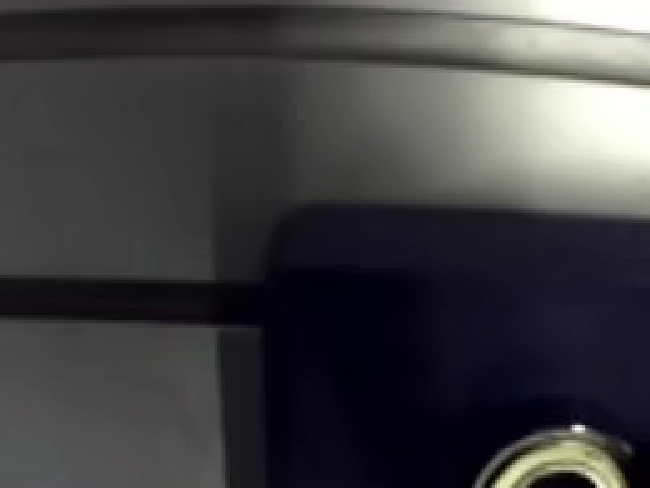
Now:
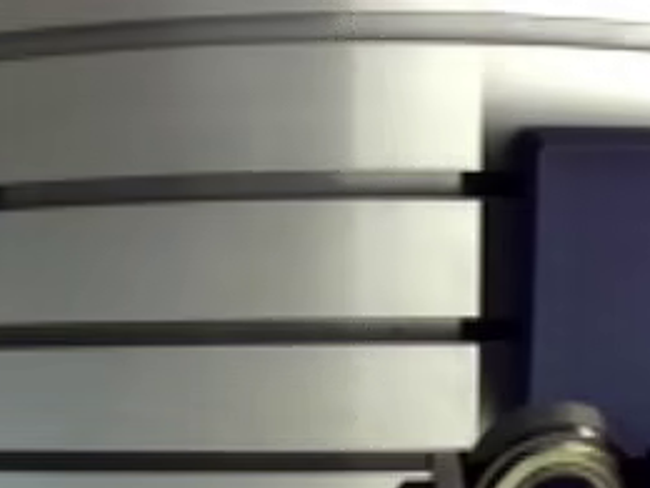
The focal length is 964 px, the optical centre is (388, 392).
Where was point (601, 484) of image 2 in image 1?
moved
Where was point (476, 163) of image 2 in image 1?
[208, 271]
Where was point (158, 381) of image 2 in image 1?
out of view
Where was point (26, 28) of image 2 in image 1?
out of view
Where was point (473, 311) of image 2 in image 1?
out of view
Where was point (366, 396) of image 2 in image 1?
out of view
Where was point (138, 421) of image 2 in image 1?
out of view
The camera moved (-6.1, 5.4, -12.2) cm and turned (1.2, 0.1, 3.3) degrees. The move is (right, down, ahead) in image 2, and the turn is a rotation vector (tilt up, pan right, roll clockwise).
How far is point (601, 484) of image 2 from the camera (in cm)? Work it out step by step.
Match in image 1: it moved, so can't triangulate
Depth ~ 17.6 cm
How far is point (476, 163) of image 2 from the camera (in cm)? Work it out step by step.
Match in image 1: (208, 271)
Lens distortion: small
Corrected for the turn = (208, 271) rotated by (-1.2, -0.1, -3.3) degrees = (201, 302)
Disparity in x = 201 - 476 = -275 px
Pixels from centre = 201 - 388 = -187 px
Depth = (focal length * move right - pixels from centre * move ahead) / disparity = (964 * (-6.1) - (-187) * (-12.2)) / (-275) = (-5880.4 - 2281.4) / (-275) = -8161.8 / (-275) = 29.7 cm
